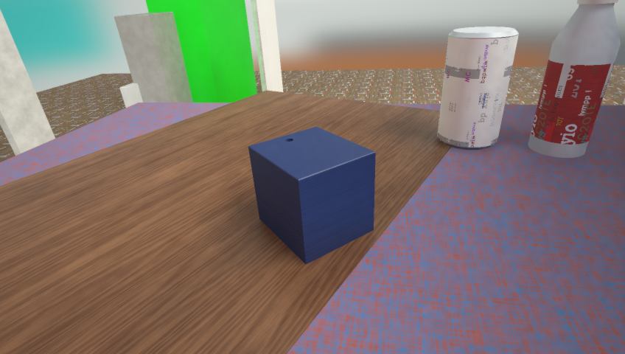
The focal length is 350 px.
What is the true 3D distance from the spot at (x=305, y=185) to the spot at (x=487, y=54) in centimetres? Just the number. 24.8
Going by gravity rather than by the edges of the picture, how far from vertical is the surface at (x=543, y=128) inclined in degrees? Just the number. 0
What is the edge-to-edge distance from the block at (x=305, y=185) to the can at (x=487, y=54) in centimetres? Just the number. 17.4
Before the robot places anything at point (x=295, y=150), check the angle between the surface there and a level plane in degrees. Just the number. 0
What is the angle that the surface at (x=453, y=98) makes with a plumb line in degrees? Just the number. 0
